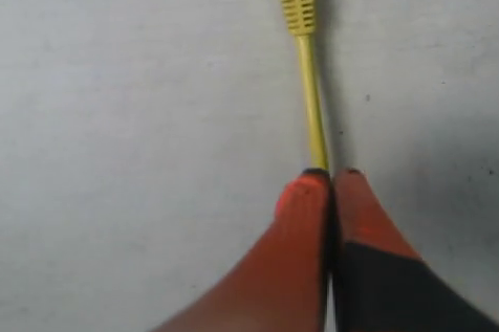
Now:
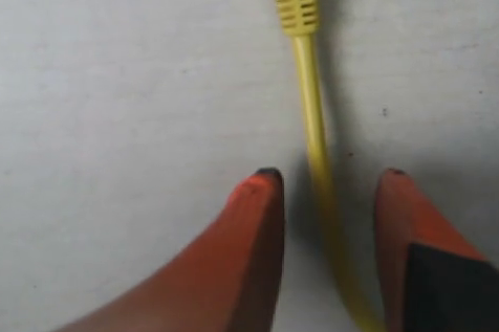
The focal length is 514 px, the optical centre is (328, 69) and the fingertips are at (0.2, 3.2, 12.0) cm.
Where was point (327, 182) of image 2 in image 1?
[322, 157]
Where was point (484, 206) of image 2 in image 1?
[447, 175]
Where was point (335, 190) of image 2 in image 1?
[329, 162]
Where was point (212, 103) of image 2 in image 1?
[230, 90]
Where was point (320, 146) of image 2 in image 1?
[317, 127]
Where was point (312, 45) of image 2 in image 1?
[311, 43]
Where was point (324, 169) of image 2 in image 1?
[320, 147]
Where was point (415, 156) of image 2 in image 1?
[391, 134]
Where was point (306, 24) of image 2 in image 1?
[306, 26]
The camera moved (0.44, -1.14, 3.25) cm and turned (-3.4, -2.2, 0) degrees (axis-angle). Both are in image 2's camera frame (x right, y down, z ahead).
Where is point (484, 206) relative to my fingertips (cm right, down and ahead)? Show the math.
Match in image 1: (447, 175)
Lens distortion: small
Without the rotation = (447, 175) rotated by (3.4, 2.2, 0) degrees = (467, 144)
Disparity in y = 144 - 206 = -62 px
Pixels from centre = 144 - 69 = 75 px
Depth = (focal length * move down - pixels from centre * move ahead) / disparity = (514 * (-1.14) - 75 * 3.25) / (-62) = (-585.96 - 243.75) / (-62) = -829.71 / (-62) = 13.4 cm
Right of the camera = (x - centre x) * depth / focal length = (484 - 328) * 13.4 / 514 = 4.1 cm
Down from the camera = (y - centre y) * depth / focal length = (206 - 69) * 13.4 / 514 = 3.6 cm
Offset = (right, down, depth) - fingertips = (4.1, 3.6, 13.4) - (0.2, 3.2, 12.0) = (3.9, 0.4, 1.4) cm
Between the fingers? maybe
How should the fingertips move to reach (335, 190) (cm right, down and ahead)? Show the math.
Match in image 1: (329, 162)
Lens distortion: small
Without the rotation = (329, 162) rotated by (3.4, 2.2, 0) degrees = (349, 131)
Disparity in y = 131 - 190 = -59 px
Pixels from centre = 131 - 69 = 62 px
Depth = (focal length * move down - pixels from centre * move ahead) / disparity = (514 * (-1.14) - 62 * 3.25) / (-59) = (-585.96 - 201.5) / (-59) = -787.46 / (-59) = 13.3 cm
Right of the camera = (x - centre x) * depth / focal length = (335 - 328) * 13.3 / 514 = 0.2 cm
Down from the camera = (y - centre y) * depth / focal length = (190 - 69) * 13.3 / 514 = 3.1 cm
Offset = (right, down, depth) - fingertips = (0.2, 3.1, 13.3) - (0.2, 3.2, 12.0) = (0.0, -0.1, 1.3) cm
Between the fingers? maybe
